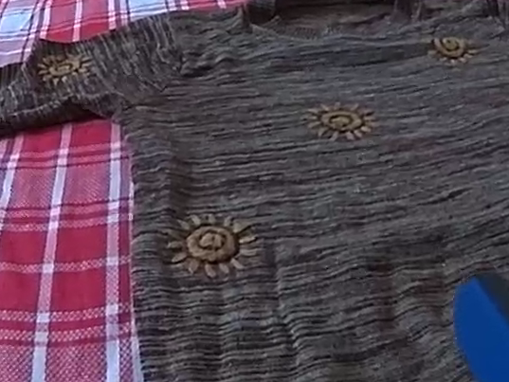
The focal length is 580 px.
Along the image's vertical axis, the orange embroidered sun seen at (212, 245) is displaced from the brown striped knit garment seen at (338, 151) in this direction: down.
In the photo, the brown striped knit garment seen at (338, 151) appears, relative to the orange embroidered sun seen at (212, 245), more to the right.
